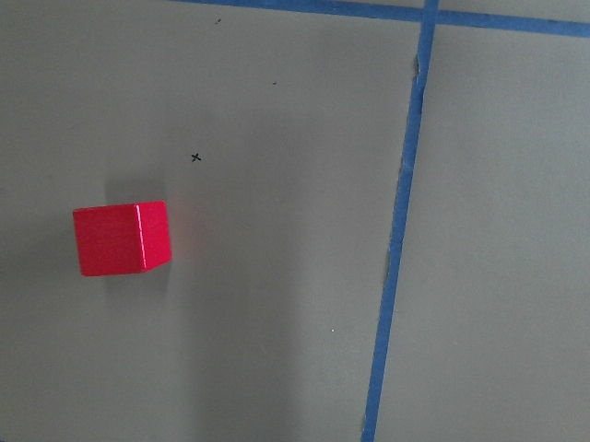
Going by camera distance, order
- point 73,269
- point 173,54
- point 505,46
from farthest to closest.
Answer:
point 73,269
point 173,54
point 505,46

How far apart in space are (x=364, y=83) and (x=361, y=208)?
95mm

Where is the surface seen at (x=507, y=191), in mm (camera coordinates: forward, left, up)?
(320, -159, 21)

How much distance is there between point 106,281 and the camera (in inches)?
14.00

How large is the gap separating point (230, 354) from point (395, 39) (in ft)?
0.915

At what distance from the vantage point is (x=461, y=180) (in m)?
0.322

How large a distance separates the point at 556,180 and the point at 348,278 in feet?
0.560

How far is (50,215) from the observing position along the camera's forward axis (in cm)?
35.5

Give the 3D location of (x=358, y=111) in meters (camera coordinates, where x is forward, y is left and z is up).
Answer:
(0.325, -0.047, 0.082)

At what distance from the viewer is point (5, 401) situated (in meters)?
0.372

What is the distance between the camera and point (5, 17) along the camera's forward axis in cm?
34.5

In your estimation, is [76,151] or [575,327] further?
[76,151]

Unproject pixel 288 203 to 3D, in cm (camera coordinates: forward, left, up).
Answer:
(33.6, 0.6, 1.3)

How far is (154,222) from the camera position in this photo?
31.9 centimetres

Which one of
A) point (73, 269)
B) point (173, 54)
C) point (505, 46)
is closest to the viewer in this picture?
point (505, 46)

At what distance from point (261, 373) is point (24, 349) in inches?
8.17

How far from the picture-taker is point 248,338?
347 mm

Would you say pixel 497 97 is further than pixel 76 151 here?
No

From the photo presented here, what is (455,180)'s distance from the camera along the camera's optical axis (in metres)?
0.323

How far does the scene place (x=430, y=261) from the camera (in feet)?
1.080

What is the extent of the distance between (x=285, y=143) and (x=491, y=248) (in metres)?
0.177

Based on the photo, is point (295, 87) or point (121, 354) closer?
point (295, 87)

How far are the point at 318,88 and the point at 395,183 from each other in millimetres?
94
